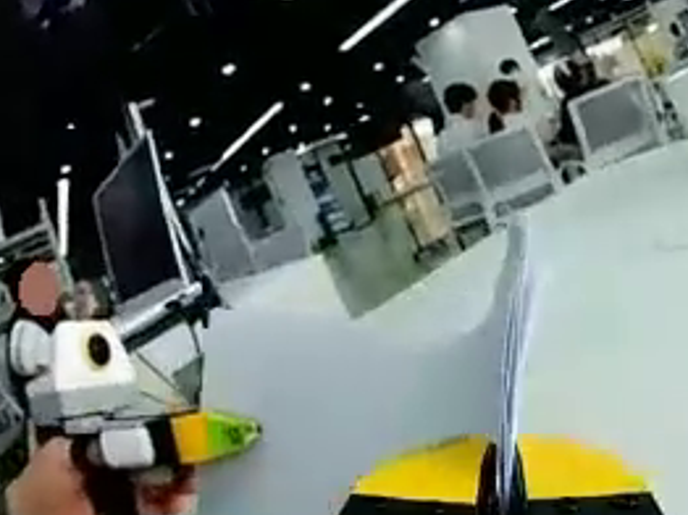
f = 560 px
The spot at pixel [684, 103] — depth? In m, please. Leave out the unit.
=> 0.618
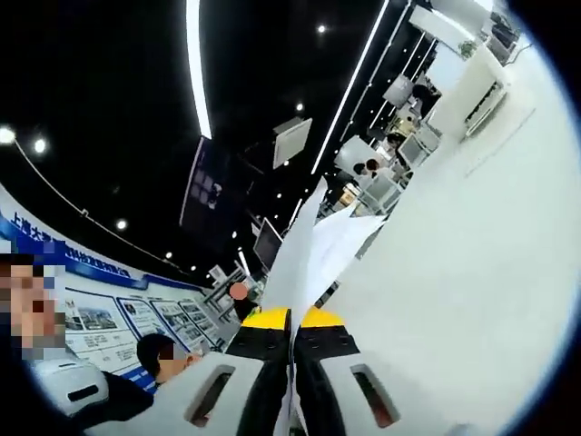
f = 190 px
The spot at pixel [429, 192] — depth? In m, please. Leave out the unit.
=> 0.481
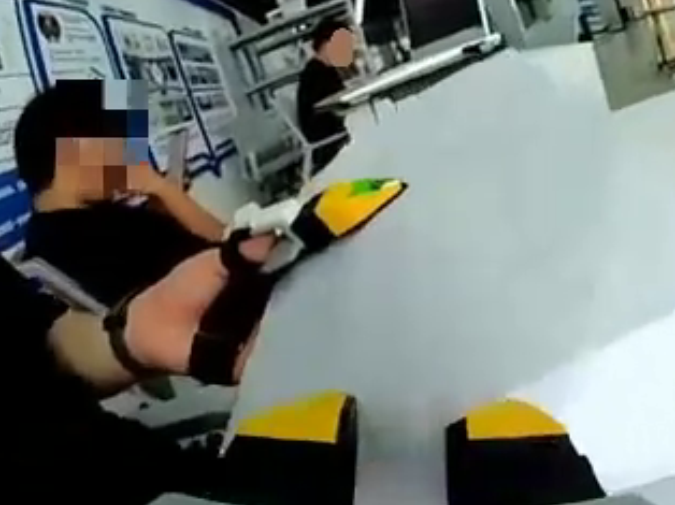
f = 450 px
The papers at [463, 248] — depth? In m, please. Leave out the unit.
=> 0.173
